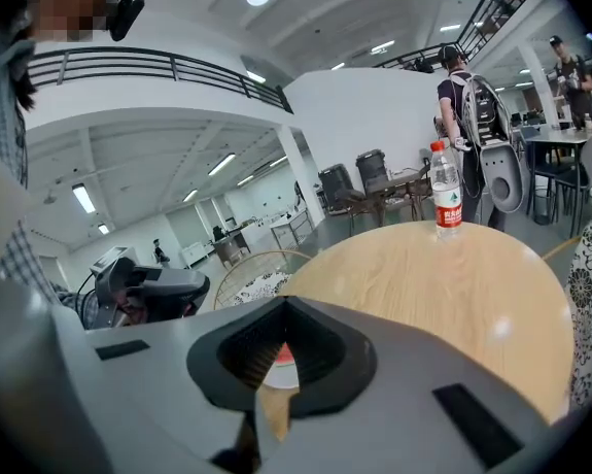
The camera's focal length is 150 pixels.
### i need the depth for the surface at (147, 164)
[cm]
Approximately 201.0 centimetres

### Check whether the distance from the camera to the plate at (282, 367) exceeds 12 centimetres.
Yes

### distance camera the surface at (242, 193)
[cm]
Approximately 538.2 centimetres

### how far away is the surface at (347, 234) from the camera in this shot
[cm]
Approximately 234.4 centimetres

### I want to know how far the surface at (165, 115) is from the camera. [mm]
Approximately 1097 millimetres

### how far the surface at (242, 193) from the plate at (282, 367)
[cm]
Approximately 581.6 centimetres

